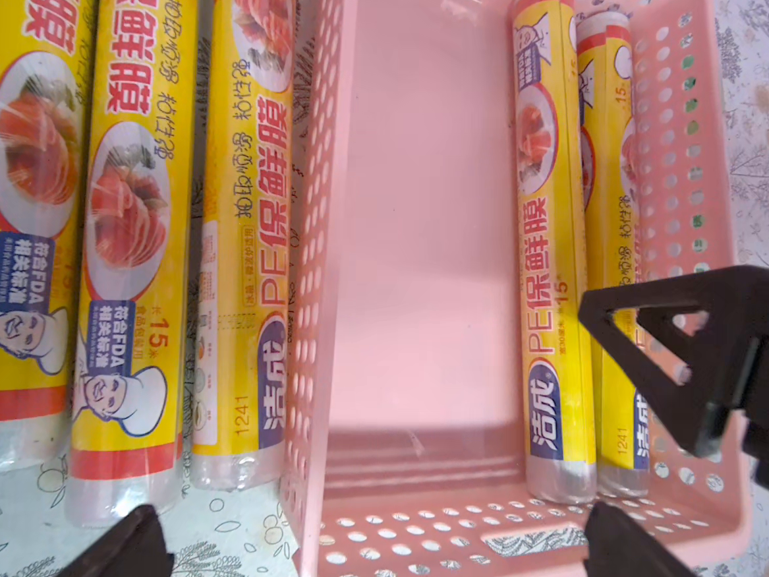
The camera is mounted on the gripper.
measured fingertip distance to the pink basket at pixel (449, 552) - 11.5 cm
